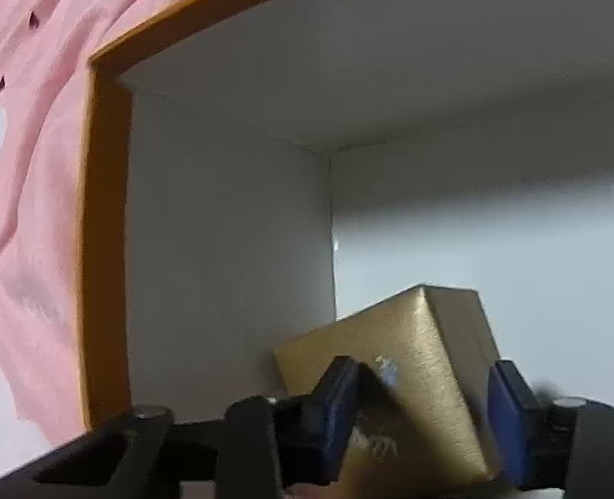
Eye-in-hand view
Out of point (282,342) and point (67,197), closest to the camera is point (282,342).
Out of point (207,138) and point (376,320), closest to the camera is point (376,320).
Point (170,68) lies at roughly 153 mm from the camera.
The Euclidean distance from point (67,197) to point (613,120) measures 218 mm.
